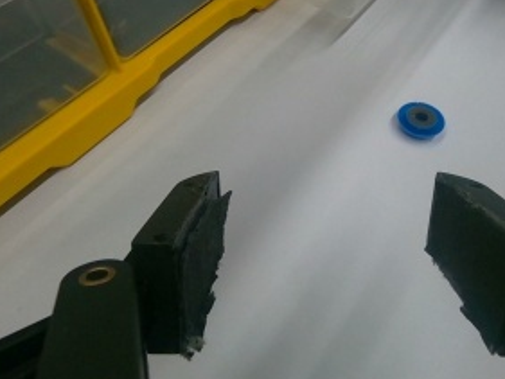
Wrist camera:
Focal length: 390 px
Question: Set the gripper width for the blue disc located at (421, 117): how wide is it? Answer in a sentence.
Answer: It's about 0.027 m across.

